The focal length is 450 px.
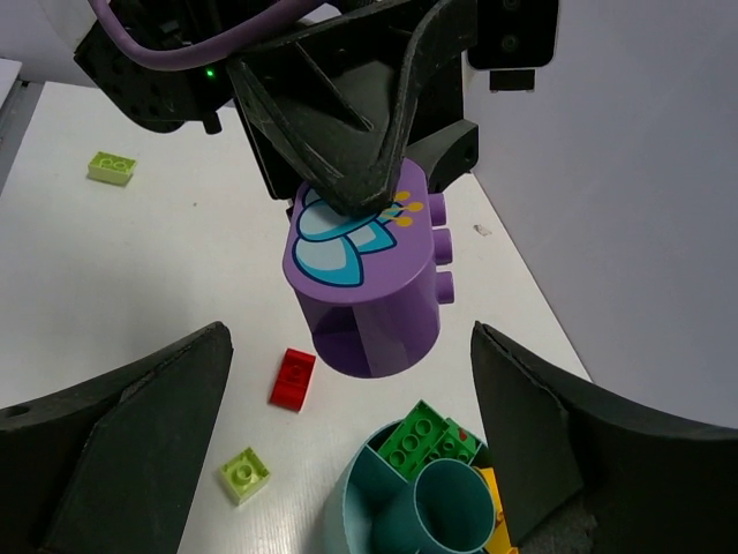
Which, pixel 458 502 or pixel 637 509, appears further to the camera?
pixel 458 502

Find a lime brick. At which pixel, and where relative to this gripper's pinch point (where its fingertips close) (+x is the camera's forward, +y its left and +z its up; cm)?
(111, 166), offset (41.1, 31.7, 16.3)

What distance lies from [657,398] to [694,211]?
21.6 cm

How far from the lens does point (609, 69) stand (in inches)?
23.26

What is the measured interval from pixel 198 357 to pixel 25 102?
28.63 inches

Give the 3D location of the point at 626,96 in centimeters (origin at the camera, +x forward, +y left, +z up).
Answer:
(56.7, -32.7, 23.8)

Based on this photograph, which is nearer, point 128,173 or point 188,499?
point 188,499

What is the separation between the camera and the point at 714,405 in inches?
18.30

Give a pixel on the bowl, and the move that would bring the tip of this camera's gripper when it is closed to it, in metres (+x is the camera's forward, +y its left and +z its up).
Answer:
(379, 480), offset (0.208, -0.015, -0.140)

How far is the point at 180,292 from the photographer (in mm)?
496

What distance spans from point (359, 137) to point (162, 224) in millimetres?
484

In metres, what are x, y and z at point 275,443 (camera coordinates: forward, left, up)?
(0.420, 0.088, -0.149)

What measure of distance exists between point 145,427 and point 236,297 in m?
0.435

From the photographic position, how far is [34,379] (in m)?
0.393

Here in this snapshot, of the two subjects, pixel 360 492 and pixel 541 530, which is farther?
pixel 360 492

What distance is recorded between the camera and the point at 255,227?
59.4cm

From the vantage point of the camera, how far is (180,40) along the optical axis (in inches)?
9.59

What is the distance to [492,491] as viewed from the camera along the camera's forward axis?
1.091 feet

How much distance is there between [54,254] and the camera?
480 mm
